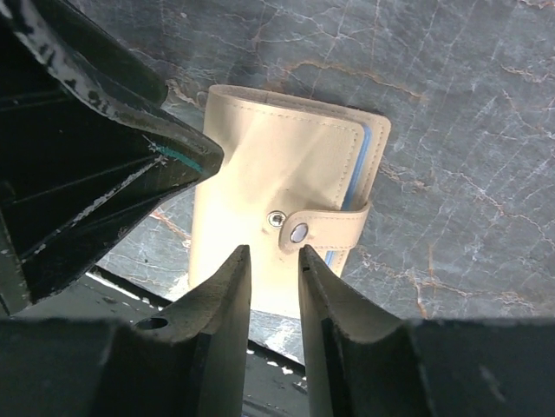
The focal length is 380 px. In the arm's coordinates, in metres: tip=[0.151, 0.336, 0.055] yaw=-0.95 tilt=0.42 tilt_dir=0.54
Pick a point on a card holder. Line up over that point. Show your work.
Card holder: at (281, 201)
Going straight down, the gripper lands at: (272, 223)
Error right in the picture ≈ 0.004 m
Error up in the picture ≈ 0.009 m
Picture right, in the arm's axes = (cos(yaw), sin(yaw)) = (cos(-0.95), sin(-0.95)) = (0.582, -0.813)
Picture up, in the arm's axes = (-sin(yaw), cos(yaw)) = (0.813, 0.582)
Move = error right × picture right + error up × picture up = 0.004 × (0.582, -0.813) + 0.009 × (0.813, 0.582) = (0.010, 0.002) m
New position = tip + move = (0.151, 0.336) + (0.010, 0.002) = (0.161, 0.338) m
Length of the move = √(0.010² + 0.002²) = 0.010 m
Lined up before moving (within 0.02 m)? 0.010 < 0.02, so yes
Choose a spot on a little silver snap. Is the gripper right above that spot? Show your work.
Little silver snap: at (299, 234)
Going straight down, the gripper lands at: (272, 223)
Error right in the picture ≈ 0.012 m
Error up in the picture ≈ -0.001 m
Picture right, in the arm's axes = (cos(yaw), sin(yaw)) = (cos(-0.95), sin(-0.95)) = (0.582, -0.813)
Picture up, in the arm's axes = (-sin(yaw), cos(yaw)) = (0.813, 0.582)
Move = error right × picture right + error up × picture up = 0.012 × (0.582, -0.813) + (-0.001) × (0.813, 0.582) = (0.006, -0.010) m
New position = tip + move = (0.151, 0.336) + (0.006, -0.010) = (0.157, 0.326) m
Length of the move = √(0.006² + (-0.010)²) = 0.012 m
Lined up (within 0.02 m)? 0.012 < 0.02, so yes
